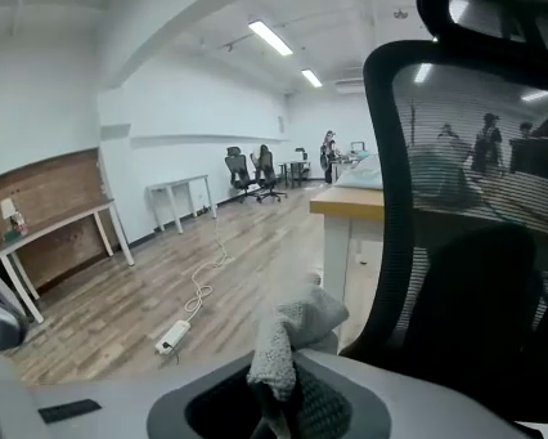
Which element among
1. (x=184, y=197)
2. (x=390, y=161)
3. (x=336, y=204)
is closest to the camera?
(x=390, y=161)

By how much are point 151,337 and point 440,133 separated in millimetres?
1407

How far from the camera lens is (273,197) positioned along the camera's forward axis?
4.378m

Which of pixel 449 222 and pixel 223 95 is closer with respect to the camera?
pixel 449 222

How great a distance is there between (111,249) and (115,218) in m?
0.832

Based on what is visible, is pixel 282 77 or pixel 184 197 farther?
pixel 282 77

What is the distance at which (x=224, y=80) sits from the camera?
3593mm

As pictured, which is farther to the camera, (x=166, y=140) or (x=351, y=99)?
(x=351, y=99)

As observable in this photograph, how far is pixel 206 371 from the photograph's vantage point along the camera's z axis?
2.53 inches

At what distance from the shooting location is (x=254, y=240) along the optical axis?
2.163 metres

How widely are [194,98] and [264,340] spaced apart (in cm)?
398.2

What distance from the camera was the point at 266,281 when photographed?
1369mm

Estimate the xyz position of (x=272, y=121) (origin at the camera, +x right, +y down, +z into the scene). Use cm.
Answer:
(-6.0, -274.8, 528.1)

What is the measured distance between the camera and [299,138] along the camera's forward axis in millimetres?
5875

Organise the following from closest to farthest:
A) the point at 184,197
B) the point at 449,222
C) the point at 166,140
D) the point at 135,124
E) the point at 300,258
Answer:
the point at 449,222
the point at 300,258
the point at 135,124
the point at 166,140
the point at 184,197

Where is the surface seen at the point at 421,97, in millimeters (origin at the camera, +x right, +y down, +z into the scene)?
(183, -163, 196)

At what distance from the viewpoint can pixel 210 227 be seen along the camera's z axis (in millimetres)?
2773

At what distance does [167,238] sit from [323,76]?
5.334m

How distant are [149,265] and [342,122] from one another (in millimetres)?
5636

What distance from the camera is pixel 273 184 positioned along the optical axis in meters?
3.946

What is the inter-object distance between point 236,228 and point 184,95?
2444 millimetres

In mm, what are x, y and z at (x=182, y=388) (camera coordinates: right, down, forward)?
(-35, 61, 51)

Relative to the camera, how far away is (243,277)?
4.769ft
